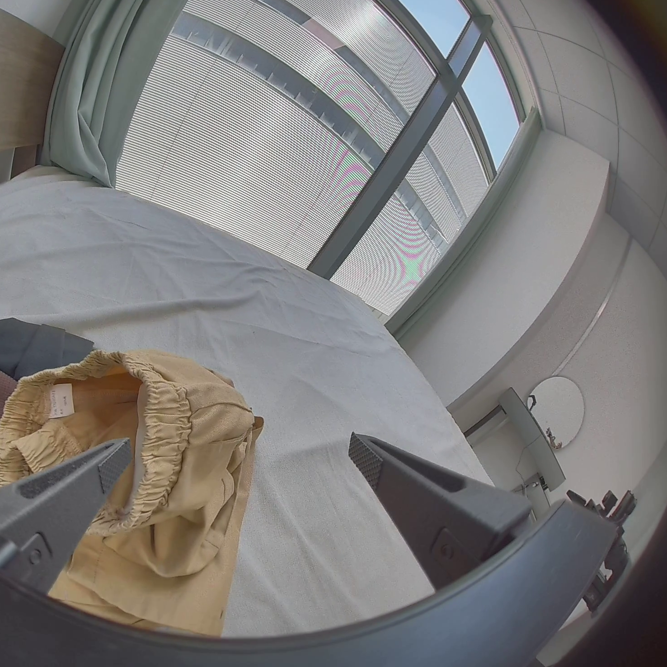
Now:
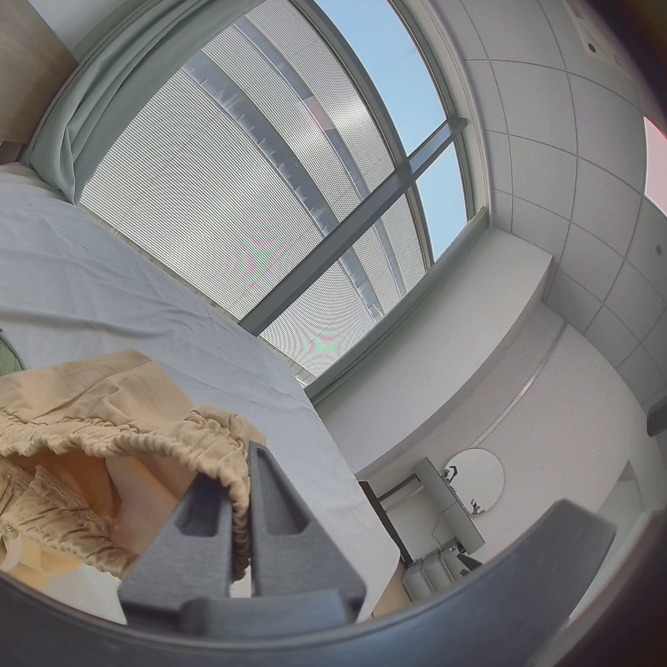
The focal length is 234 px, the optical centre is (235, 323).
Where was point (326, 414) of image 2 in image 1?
[411, 348]
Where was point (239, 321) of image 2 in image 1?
[306, 268]
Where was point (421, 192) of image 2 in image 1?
[470, 97]
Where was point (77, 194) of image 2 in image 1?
[112, 176]
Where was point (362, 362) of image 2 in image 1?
[439, 291]
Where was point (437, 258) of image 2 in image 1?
[498, 167]
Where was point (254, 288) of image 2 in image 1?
[318, 228]
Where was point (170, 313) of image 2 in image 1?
[248, 274]
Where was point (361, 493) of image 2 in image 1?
[459, 431]
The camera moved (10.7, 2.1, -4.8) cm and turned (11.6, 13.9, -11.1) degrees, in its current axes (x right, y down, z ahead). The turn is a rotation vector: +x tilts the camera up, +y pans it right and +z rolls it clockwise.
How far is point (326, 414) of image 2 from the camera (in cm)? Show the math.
Same point in image 1: (411, 348)
Lens distortion: too large to triangulate
Estimated depth ≈ 197.5 cm
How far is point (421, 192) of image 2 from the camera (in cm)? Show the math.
Same point in image 1: (470, 97)
Lens distortion: too large to triangulate
Estimated depth ≈ 141.0 cm
